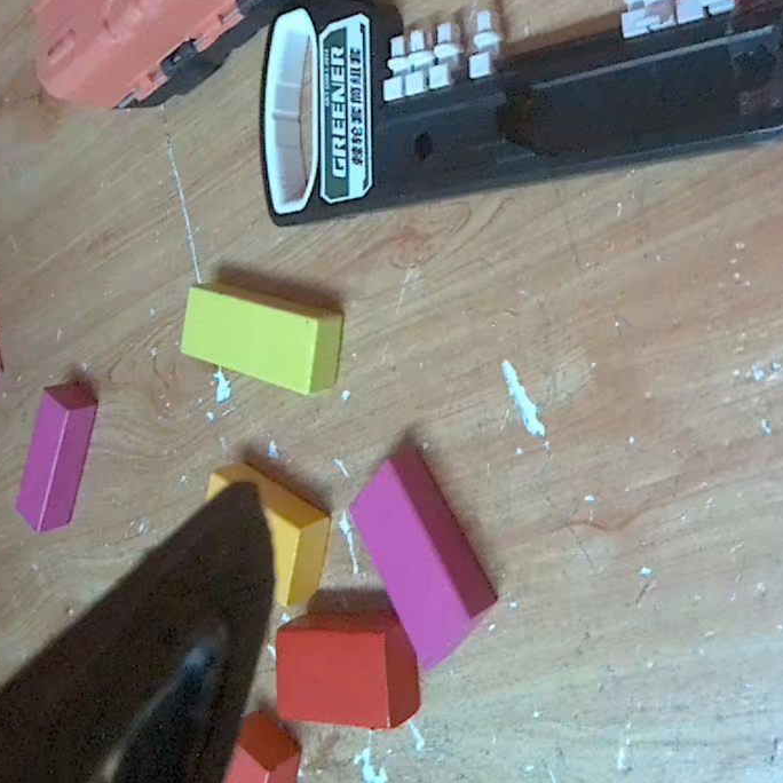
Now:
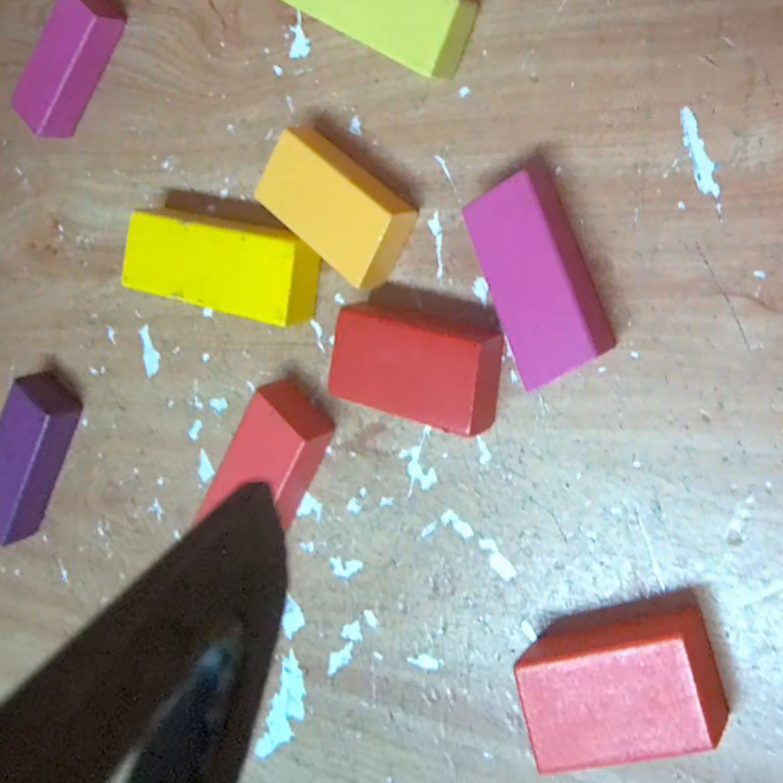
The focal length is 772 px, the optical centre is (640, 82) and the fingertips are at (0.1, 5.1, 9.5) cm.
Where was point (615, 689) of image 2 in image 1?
out of view
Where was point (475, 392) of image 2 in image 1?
[388, 681]
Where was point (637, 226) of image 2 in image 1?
[491, 480]
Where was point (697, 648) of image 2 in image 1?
out of view
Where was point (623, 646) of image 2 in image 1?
out of view
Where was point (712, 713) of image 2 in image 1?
out of view
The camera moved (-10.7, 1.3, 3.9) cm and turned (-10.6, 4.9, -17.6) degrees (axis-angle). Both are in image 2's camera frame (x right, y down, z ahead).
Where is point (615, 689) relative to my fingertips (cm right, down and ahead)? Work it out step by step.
Match in image 1: out of view, so can't triangulate
Estimated depth ~ 22.3 cm
Right of the camera ~ -0.7 cm
Down from the camera ~ 16.4 cm
Offset = (right, down, depth) - fingertips = (-0.7, 16.4, 22.3) - (0.1, 5.1, 9.5) = (-0.8, 11.3, 12.8) cm
Would the fingertips close on that exact spot? no
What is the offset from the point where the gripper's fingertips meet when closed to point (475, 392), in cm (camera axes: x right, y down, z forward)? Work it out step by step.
Match in image 1: (388, 681)
Lens distortion: small
Corrected for the turn = (388, 681) rotated by (10.6, -4.9, 17.6) degrees = (205, 397)
Shift in x = 205 - 475 = -270 px
Pixels from centre = 205 - 640 = -435 px
Depth = (focal length * move right - pixels from centre * move ahead) / shift = (772 * (-10.7) - (-435) * 3.9) / (-270) = (-8260.4 - (-1696.5)) / (-270) = -6563.9 / (-270) = 24.3 cm
Right of the camera ~ -5.2 cm
Down from the camera ~ 9.1 cm
Offset = (right, down, depth) - fingertips = (-5.2, 9.1, 24.3) - (0.1, 5.1, 9.5) = (-5.3, 4.0, 14.8) cm
Would the fingertips close on that exact spot? no
